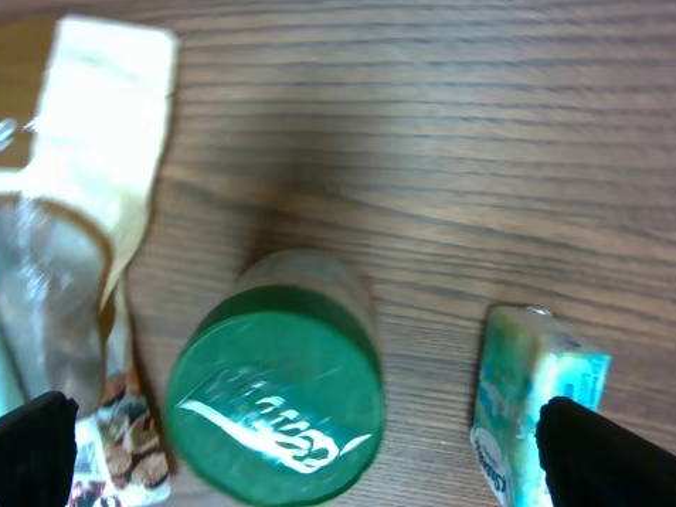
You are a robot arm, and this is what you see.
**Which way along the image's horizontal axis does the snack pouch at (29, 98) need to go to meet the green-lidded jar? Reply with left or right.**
right

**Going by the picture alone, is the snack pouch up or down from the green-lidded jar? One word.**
up

